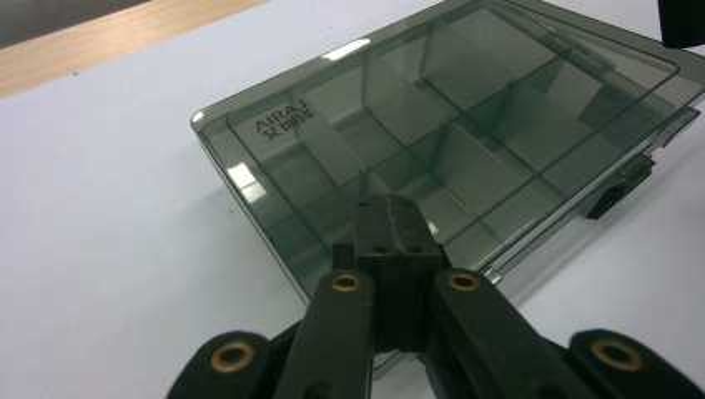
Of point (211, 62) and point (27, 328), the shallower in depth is point (27, 328).
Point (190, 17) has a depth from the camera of 31.2 cm.
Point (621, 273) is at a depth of 17.2 cm.
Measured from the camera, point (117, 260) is 17.5 cm away.
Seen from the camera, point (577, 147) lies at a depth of 17.0 cm.
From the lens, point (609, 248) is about 17.9 cm away.
